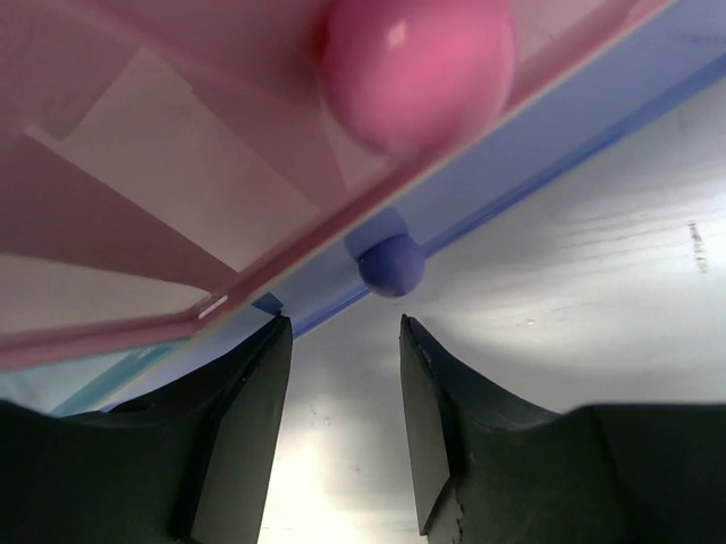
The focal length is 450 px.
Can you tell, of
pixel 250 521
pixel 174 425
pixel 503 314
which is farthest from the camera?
pixel 503 314

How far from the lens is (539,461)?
0.043 m

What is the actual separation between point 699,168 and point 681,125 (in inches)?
0.56

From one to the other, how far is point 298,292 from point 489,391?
3.02 inches

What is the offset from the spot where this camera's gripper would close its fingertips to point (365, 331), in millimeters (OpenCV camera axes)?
(7, 4, 26)

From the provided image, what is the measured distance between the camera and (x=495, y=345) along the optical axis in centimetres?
15.5

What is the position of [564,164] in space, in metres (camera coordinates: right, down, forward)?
(0.064, -0.036, 0.141)

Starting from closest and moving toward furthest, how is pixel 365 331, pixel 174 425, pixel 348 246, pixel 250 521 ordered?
pixel 174 425
pixel 250 521
pixel 348 246
pixel 365 331

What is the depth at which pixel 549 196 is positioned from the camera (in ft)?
0.483

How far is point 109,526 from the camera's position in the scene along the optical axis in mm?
51

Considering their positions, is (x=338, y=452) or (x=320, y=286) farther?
(x=338, y=452)

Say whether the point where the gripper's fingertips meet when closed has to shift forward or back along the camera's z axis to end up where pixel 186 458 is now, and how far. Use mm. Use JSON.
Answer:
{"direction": "back", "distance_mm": 86}

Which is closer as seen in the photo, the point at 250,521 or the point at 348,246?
the point at 250,521

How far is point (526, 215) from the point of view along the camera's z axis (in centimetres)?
15.0

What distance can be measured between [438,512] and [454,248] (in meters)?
0.099

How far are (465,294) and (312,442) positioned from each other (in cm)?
9.0

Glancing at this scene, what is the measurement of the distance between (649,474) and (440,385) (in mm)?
58

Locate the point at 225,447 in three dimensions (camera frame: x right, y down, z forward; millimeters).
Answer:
(-25, 31, 81)

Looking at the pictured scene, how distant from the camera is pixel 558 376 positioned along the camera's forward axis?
0.147 meters

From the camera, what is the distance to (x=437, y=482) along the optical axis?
0.079 m

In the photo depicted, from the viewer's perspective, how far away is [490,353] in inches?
6.12

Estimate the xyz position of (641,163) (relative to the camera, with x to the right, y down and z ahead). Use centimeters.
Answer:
(8.6, -3.6, 13.6)

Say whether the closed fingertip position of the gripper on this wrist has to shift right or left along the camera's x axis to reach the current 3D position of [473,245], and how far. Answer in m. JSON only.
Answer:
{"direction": "right", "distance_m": 0.045}

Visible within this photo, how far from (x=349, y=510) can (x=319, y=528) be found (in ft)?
0.059

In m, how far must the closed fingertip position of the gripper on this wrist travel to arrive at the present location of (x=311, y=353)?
0.042

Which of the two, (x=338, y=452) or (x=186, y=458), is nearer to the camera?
(x=186, y=458)

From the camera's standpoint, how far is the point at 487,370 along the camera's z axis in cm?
15.6
